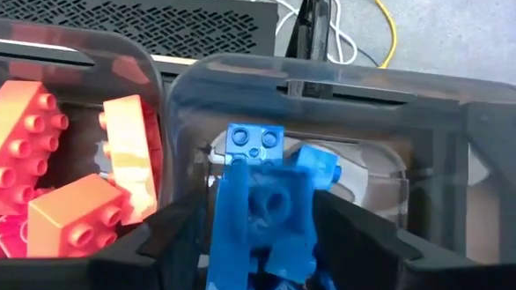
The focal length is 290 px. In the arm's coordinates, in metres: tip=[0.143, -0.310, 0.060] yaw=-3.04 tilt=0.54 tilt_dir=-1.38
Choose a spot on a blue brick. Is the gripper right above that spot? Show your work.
Blue brick: pixel (260, 205)
Going straight down, the gripper lands at: (262, 197)
Offset right in the image ≈ -0.001 m
Offset up in the image ≈ -0.003 m
Image right, in the arm's axes = (cos(yaw), sin(yaw)) = (cos(-3.04), sin(-3.04)) = (-0.995, -0.101)
Image up, in the arm's axes = (-sin(yaw), cos(yaw)) = (0.101, -0.995)
Move = offset right × image right + offset up × image up = -0.001 × (-0.995, -0.101) + (-0.003) × (0.101, -0.995) = (0.001, 0.003) m
New position = tip + move = (0.143, -0.310) + (0.001, 0.003) = (0.144, -0.307) m
Length of the move = √(0.001² + 0.003²) = 0.003 m
Lined up (within 0.02 m)? 0.003 < 0.02, so yes
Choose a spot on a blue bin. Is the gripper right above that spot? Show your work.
Blue bin: pixel (429, 148)
Going straight down, the gripper lands at: (262, 197)
Offset right in the image ≈ 0.093 m
Offset up in the image ≈ 0.028 m
Image right, in the arm's axes = (cos(yaw), sin(yaw)) = (cos(-3.04), sin(-3.04)) = (-0.995, -0.101)
Image up, in the arm's axes = (-sin(yaw), cos(yaw)) = (0.101, -0.995)
Move = offset right × image right + offset up × image up = 0.093 × (-0.995, -0.101) + 0.028 × (0.101, -0.995) = (-0.090, -0.037) m
New position = tip + move = (0.143, -0.310) + (-0.090, -0.037) = (0.053, -0.347) m
Length of the move = √((-0.090)² + (-0.037)²) = 0.097 m
Lined up (within 0.02 m)? 0.097 ≥ 0.02, so no
